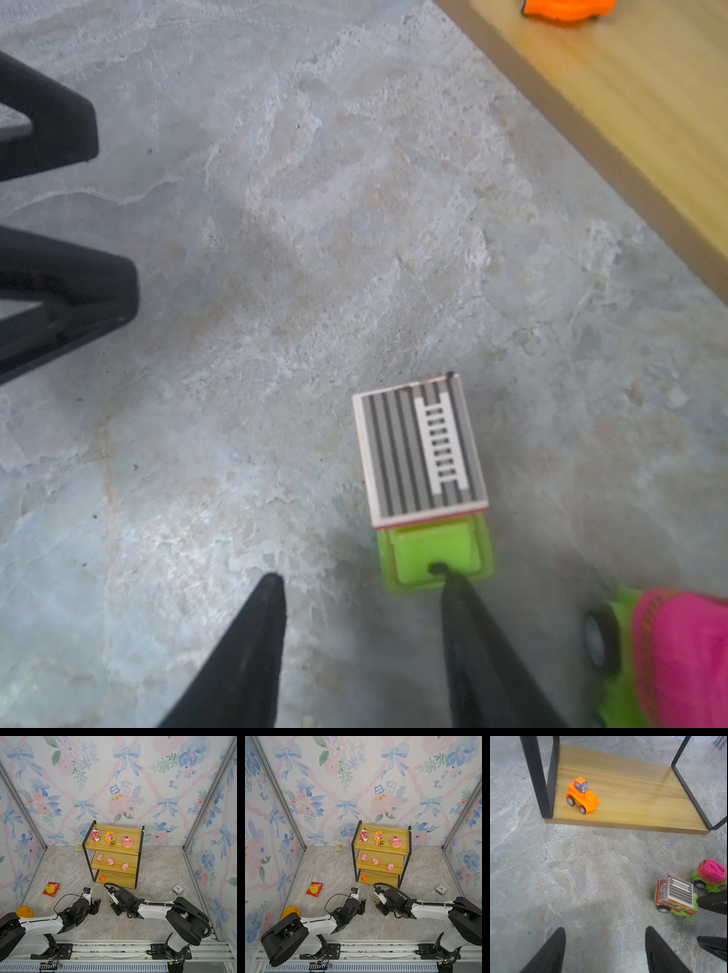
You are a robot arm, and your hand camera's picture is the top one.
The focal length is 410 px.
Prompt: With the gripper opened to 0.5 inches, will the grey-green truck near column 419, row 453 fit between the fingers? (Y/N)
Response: N

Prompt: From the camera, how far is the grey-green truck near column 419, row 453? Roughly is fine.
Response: 4 inches

